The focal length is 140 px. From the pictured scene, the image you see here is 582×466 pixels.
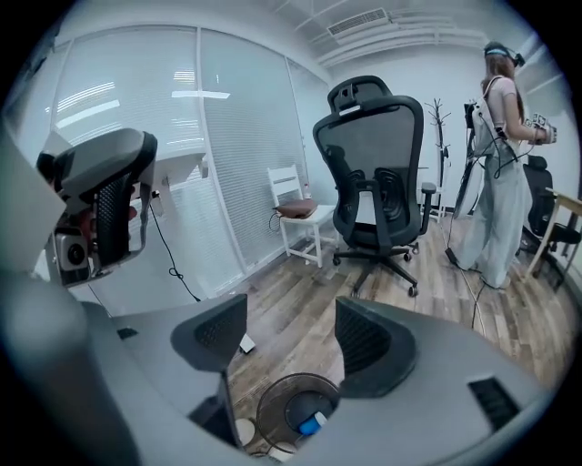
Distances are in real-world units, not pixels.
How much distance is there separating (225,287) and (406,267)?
1.475m

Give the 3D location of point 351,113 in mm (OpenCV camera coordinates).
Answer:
(247, -453, 429)

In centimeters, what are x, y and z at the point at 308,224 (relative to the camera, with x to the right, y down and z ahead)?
(14.1, -1.4, 101.4)

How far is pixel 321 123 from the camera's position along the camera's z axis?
0.572m

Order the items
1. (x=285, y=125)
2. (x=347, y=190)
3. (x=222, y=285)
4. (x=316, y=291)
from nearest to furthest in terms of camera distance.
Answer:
1. (x=347, y=190)
2. (x=316, y=291)
3. (x=222, y=285)
4. (x=285, y=125)

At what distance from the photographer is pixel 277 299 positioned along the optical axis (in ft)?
2.854

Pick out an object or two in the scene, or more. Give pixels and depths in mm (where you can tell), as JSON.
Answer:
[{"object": "black office chair", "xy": [373, 173], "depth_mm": 570}, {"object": "white chair", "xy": [296, 223]}, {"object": "bin", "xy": [294, 410]}, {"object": "blue cup", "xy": [313, 424]}]

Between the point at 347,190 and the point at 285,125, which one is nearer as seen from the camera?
the point at 347,190

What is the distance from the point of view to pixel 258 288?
996mm

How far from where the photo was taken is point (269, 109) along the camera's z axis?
1.110 meters

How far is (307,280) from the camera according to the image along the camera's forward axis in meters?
1.003

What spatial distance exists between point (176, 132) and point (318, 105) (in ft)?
6.626

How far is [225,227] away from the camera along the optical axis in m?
0.999

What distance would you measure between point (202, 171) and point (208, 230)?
0.677m

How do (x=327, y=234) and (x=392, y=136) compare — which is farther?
(x=327, y=234)

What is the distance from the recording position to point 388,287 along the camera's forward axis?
76.3 centimetres

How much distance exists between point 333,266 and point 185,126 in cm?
154.0

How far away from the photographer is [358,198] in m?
0.607
